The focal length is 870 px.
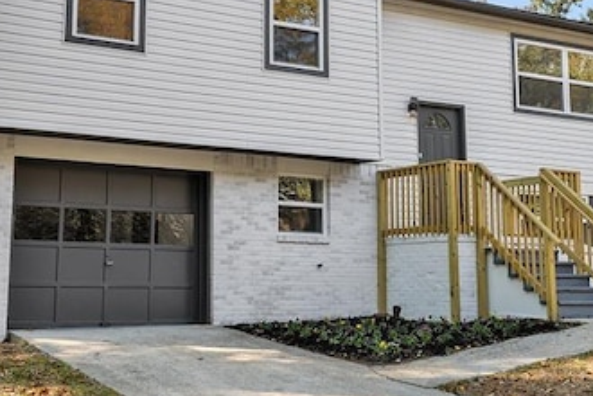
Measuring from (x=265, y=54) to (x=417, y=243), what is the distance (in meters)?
3.54

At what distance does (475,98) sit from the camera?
14931 millimetres

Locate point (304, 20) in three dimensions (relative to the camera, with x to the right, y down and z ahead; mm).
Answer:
(118, -2595, 12649)

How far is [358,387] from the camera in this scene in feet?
27.3

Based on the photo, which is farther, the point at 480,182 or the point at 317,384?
the point at 480,182

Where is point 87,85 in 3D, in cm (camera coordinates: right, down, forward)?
(-259, -139, 1063)

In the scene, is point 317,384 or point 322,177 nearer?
point 317,384

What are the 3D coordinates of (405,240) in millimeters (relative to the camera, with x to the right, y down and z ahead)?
(1610, 617, 13126)

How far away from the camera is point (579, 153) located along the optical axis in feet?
52.4

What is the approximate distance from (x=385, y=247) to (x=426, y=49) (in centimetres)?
347

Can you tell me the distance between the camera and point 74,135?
10.7m

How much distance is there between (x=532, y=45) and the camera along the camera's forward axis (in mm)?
15703

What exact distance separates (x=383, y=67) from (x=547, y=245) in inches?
167

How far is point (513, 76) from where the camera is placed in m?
15.4

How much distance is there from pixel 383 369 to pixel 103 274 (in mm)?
4333

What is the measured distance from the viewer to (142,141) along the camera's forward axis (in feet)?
36.4

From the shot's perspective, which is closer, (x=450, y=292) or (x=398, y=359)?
(x=398, y=359)

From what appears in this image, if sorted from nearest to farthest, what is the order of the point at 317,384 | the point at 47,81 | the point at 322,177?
the point at 317,384, the point at 47,81, the point at 322,177

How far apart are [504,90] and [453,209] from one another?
4023 millimetres

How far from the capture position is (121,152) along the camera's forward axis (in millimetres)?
11597

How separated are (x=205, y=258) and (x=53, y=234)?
2.15 metres

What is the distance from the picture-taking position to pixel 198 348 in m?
10.1

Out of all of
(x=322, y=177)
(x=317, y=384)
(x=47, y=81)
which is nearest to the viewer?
(x=317, y=384)
